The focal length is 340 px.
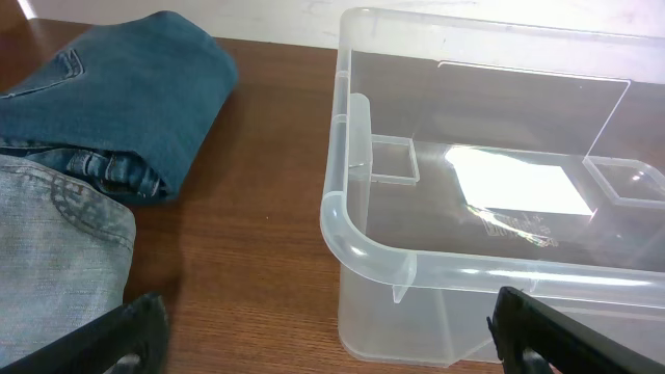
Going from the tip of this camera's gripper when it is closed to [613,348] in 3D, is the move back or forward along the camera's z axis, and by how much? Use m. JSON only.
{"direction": "back", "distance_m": 0.034}

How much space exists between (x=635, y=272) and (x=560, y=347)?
0.096m

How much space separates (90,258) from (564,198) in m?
0.411

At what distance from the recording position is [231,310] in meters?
0.236

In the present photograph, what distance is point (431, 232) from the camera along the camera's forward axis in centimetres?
29.9

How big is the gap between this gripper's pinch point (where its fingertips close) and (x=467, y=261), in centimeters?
6.2

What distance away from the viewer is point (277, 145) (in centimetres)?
37.3

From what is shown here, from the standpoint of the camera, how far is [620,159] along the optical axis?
386 millimetres

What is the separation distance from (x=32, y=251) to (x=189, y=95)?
19.0 cm

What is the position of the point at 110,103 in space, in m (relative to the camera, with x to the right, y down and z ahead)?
(-0.191, -0.072, 0.285)

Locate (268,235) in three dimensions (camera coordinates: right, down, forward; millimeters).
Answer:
(-55, 40, 285)

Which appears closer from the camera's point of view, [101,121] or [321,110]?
[101,121]

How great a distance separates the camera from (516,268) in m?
0.124

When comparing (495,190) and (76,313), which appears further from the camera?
(495,190)

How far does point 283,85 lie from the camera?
0.475 m

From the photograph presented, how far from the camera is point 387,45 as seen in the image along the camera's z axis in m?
0.278

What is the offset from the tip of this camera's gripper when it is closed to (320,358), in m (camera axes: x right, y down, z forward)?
(-0.008, 0.077, 0.122)

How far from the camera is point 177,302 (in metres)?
0.236

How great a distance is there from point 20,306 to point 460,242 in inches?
11.94

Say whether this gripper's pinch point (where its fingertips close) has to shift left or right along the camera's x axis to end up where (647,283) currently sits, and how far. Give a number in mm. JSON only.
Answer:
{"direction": "right", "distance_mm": 123}

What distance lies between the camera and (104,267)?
206 mm

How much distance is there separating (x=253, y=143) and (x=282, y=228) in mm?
125

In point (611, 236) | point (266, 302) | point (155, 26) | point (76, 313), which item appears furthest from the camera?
point (155, 26)

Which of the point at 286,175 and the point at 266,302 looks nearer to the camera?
the point at 266,302

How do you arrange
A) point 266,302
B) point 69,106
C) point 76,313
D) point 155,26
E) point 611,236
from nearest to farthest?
point 76,313 < point 266,302 < point 69,106 < point 611,236 < point 155,26

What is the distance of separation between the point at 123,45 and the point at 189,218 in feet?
0.750

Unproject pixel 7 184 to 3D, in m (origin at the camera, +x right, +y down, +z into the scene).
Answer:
(-0.193, -0.002, 0.197)
